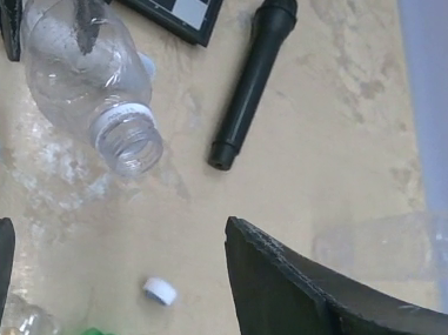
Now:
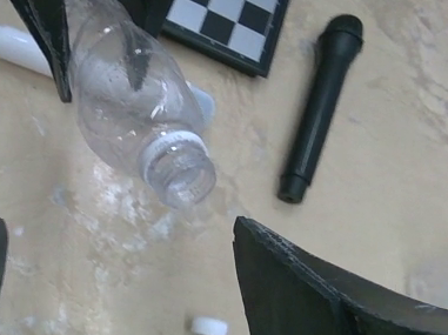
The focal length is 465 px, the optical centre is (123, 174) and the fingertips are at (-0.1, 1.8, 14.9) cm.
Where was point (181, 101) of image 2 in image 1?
[134, 73]
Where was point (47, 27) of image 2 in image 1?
out of view
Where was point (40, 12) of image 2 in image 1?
out of view
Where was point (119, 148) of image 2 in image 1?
[71, 115]
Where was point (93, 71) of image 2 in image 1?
[47, 35]
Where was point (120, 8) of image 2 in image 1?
out of view
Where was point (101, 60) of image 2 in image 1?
[57, 25]
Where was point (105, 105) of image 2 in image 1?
[59, 70]
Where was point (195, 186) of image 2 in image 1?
[142, 156]
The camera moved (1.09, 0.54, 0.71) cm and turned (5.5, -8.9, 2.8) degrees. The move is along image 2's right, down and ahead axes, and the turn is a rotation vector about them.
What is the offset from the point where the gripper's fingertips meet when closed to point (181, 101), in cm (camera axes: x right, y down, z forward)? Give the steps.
Match in image 1: (134, 73)
Lens distortion: small
Without the rotation = (134, 73) rotated by (-5.5, 8.9, -2.8) degrees = (202, 116)
Shift in x = 202 - 181 = 21 px
Pixels from centre = 202 - 123 = 79 px
Depth = (focal length * move right - pixels from centre * move ahead) / shift = (465 * 1.09 - 79 * 0.71) / 21 = (506.85 - 56.09) / 21 = 450.76 / 21 = 21.5 cm
Right of the camera = (x - centre x) * depth / focal length = (181 - 123) * 21.5 / 465 = 2.7 cm
Down from the camera = (y - centre y) * depth / focal length = (101 - 174) * 21.5 / 465 = -3.4 cm
From the fingertips = (right, down, depth) - fingertips = (2.7, -3.4, 21.5) - (-0.1, 1.8, 14.9) = (2.8, -5.2, 6.6) cm
Between the fingers? no
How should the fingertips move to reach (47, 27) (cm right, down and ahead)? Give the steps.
Match in image 1: out of view, so can't triangulate
Depth ≈ 24.2 cm
Right of the camera = (x - centre x) * depth / focal length = (47 - 123) * 24.2 / 465 = -4.0 cm
Down from the camera = (y - centre y) * depth / focal length = (27 - 174) * 24.2 / 465 = -7.7 cm
From the fingertips = (right, down, depth) - fingertips = (-4.0, -7.7, 24.2) - (-0.1, 1.8, 14.9) = (-3.9, -9.5, 9.3) cm
Between the fingers? no
